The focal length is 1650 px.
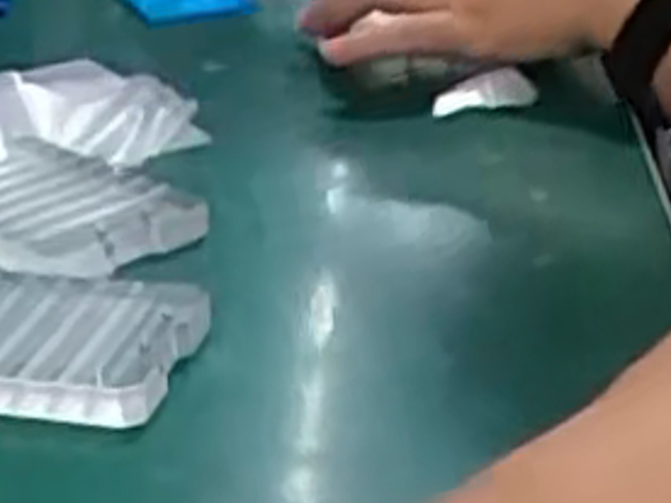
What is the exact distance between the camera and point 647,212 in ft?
1.844

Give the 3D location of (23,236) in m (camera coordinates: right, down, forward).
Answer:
(-0.102, -0.005, 0.535)

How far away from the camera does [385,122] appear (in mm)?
659

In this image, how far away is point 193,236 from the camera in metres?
0.552

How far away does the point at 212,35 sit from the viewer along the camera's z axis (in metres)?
0.788

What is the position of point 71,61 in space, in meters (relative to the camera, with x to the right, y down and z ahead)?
(-0.116, -0.083, 0.722)

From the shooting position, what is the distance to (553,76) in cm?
67.7

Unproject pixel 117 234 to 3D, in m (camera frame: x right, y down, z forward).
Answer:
(-0.071, -0.006, 0.538)

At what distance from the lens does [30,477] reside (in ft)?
1.404

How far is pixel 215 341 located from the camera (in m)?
0.487

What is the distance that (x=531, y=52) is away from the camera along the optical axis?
0.677 meters

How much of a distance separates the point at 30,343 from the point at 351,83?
245mm

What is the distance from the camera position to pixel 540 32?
0.675 meters
